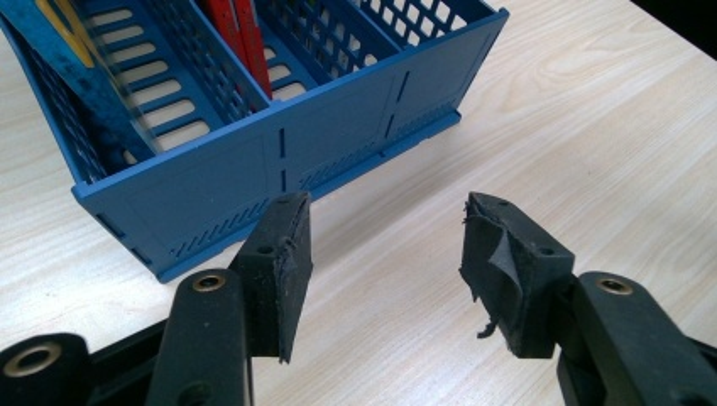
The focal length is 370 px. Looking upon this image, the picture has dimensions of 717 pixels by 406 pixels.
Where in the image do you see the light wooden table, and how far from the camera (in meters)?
[592,127], 0.330 meters

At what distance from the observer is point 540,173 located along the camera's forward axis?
29.4cm

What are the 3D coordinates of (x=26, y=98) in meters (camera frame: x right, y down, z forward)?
(-0.233, -0.073, 0.255)

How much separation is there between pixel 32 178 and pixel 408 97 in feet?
0.79

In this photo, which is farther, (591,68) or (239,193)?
(591,68)

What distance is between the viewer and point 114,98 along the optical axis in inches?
5.74

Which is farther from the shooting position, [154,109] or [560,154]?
[560,154]

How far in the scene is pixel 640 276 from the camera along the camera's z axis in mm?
261

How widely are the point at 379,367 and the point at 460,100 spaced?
0.680 feet

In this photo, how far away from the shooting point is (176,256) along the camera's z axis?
20.4cm

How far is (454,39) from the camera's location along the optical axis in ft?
0.68

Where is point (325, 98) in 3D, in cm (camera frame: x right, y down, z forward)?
(-1.6, -5.0, 17.6)

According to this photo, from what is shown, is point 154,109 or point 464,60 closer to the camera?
point 464,60

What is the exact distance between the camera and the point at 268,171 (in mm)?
194

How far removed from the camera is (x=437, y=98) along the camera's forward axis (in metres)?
0.26

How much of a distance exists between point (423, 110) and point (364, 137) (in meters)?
0.06

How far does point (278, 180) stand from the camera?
209 mm

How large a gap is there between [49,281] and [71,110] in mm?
97
